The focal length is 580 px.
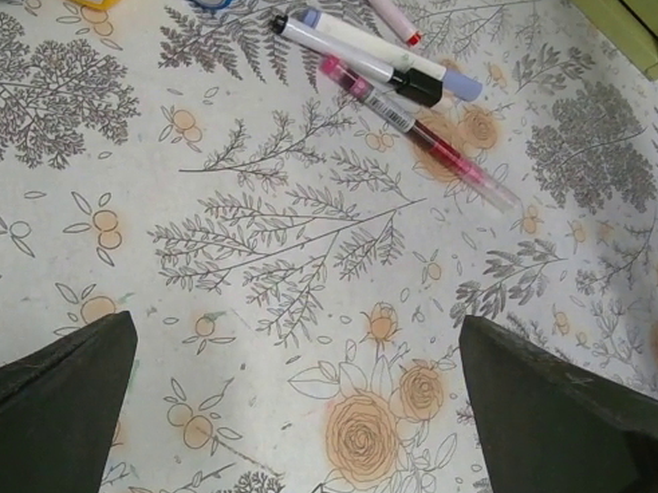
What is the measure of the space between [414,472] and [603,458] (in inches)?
8.06

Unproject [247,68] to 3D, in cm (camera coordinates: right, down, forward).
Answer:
(-4.1, -8.8, 28.6)

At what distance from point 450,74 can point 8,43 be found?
0.778 ft

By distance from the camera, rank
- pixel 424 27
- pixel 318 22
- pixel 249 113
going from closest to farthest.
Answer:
pixel 249 113 → pixel 318 22 → pixel 424 27

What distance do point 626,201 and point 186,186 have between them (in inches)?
13.06

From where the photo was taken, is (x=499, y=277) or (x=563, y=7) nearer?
(x=499, y=277)

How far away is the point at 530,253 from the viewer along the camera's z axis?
0.357 m

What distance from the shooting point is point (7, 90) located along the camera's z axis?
0.222 meters

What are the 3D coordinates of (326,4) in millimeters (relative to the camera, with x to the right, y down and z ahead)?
(-2, -136, 327)

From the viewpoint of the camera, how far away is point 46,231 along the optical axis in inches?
8.46

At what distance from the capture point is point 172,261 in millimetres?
238

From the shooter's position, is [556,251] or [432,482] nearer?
[432,482]

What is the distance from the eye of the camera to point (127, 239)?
23.0cm

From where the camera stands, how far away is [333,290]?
27.5cm

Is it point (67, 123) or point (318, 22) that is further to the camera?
point (318, 22)

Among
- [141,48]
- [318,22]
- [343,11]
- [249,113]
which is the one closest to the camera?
[141,48]

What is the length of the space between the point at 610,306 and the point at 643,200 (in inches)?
4.20

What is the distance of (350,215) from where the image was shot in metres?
0.293

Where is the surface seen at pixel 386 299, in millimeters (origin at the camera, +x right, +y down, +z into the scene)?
(28, 27, 290)

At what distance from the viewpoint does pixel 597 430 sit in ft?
0.270

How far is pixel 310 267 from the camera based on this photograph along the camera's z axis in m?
0.272

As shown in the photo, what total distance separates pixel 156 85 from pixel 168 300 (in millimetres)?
99
